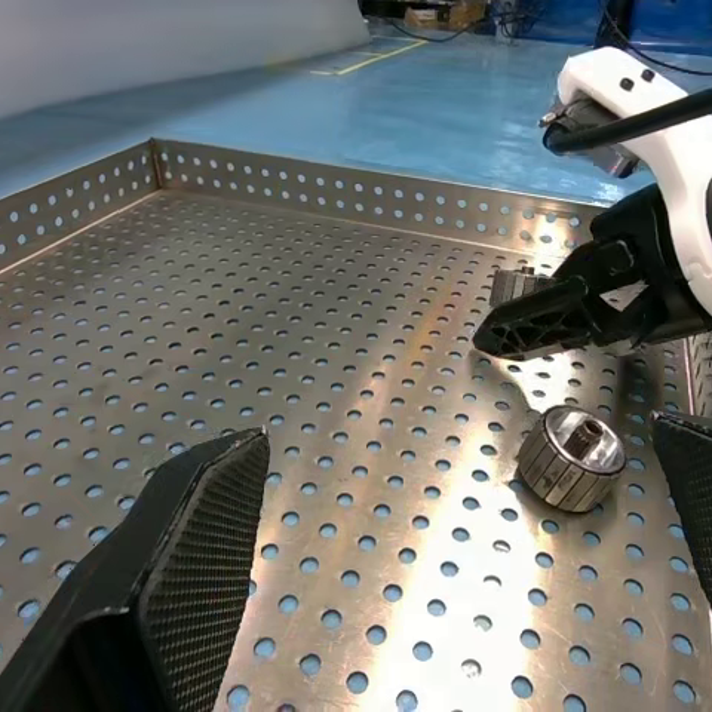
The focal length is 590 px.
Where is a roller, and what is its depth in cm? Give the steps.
Location: (568, 456)
Edges: (528, 433), (611, 486)
Apparent span = √((611 − 528)² + (486 − 433)²) = 98 px
Actual span ≈ 3.5 cm
Distance = focal length × actual span / apparent span = 590 × 3.5 / 98 = 21.1 cm
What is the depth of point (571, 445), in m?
0.215
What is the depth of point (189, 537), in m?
0.071
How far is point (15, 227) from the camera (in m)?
0.342
